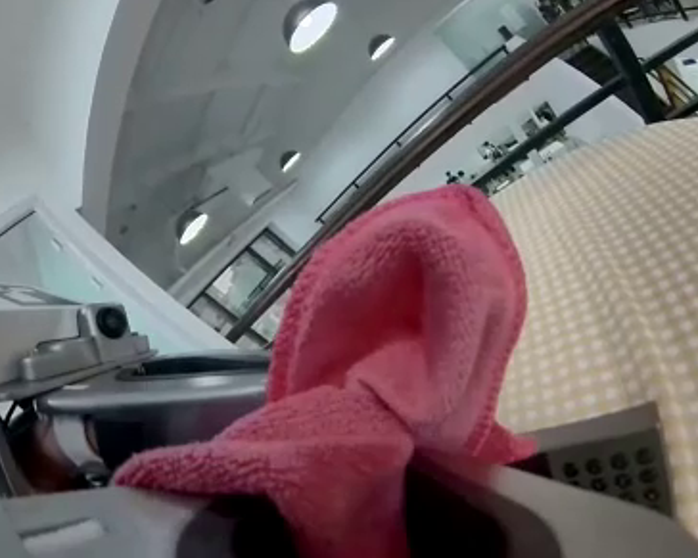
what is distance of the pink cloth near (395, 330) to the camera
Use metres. 0.08 m
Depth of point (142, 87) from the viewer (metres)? 2.80 m
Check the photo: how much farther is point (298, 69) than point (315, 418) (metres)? 4.73 m
